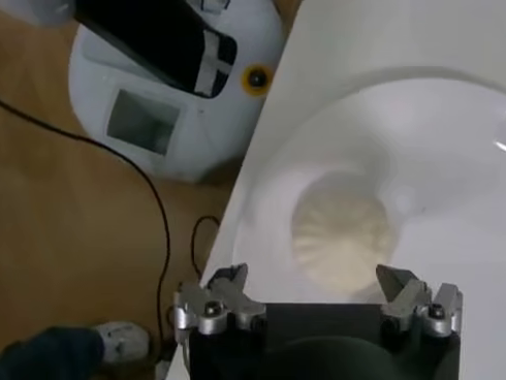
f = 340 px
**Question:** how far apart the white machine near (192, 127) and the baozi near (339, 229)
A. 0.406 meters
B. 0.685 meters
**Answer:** B.

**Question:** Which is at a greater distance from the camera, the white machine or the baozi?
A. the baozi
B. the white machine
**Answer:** B.

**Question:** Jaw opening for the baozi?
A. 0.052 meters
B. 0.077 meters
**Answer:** B.

